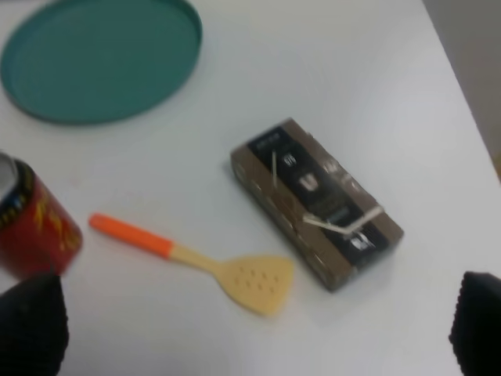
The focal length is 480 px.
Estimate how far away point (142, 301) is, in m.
0.380
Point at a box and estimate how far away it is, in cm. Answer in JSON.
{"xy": [316, 200], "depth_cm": 38.0}
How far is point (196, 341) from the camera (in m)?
0.362
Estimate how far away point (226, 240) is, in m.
0.407
